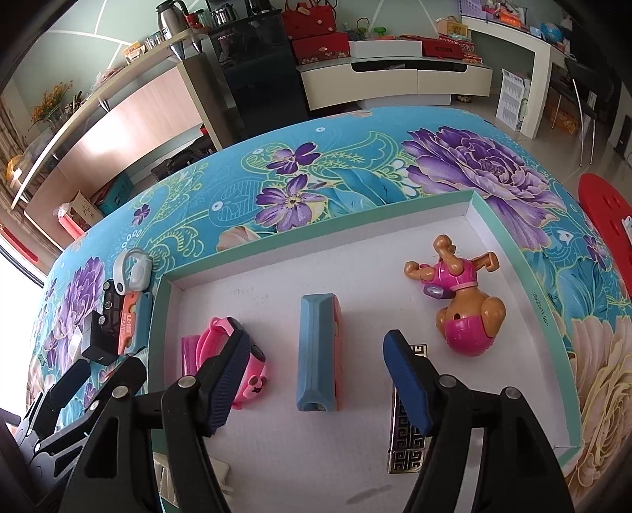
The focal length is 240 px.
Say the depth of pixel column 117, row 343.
Approximately 19.4 cm.

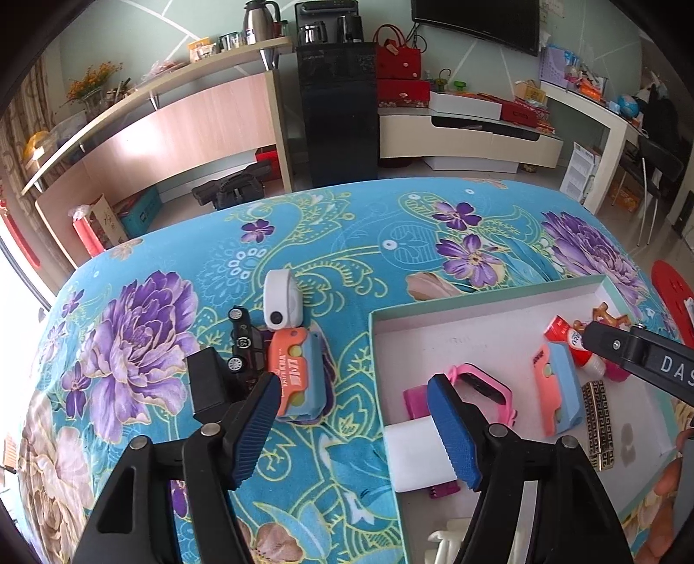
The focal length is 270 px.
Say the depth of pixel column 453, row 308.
Approximately 20.6 cm.

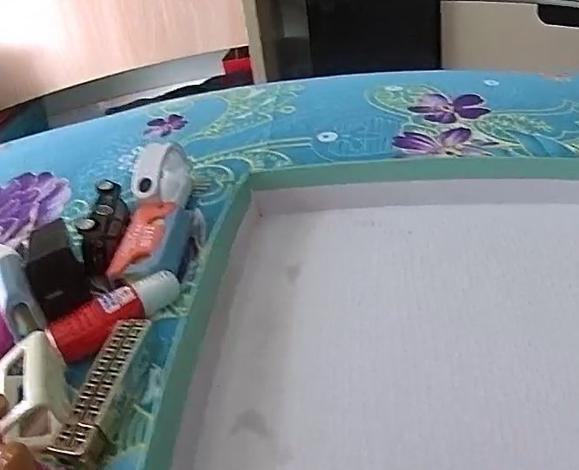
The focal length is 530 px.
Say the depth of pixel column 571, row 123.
Approximately 38.7 cm.

